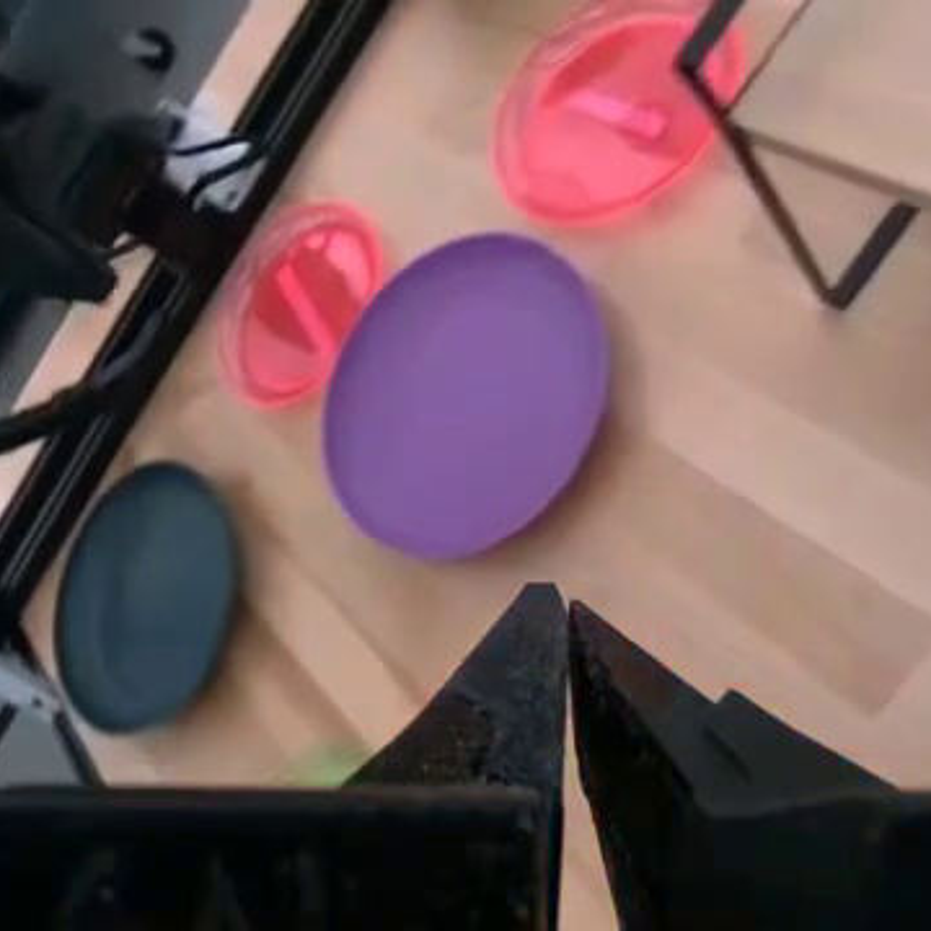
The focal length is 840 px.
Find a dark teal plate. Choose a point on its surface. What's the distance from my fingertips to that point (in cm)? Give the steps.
Where the fingertips would meet: pixel (552, 614), depth: about 10.9 cm
Dark teal plate: pixel (151, 577), depth: about 61.8 cm
Forward = object depth - fingertip depth = 61.8 - 10.9 = 50.9 cm
Right of the fingertips: about -24.6 cm
Down from the fingertips: about 6.0 cm
Total distance = sqrt(forward^2 + right^2 + down^2) = sqrt(50.9^2 + (-24.6)^2 + 6.0^2) = 56.9 cm
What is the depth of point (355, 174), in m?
0.614
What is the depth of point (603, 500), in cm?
43.9
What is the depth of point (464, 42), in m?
0.586
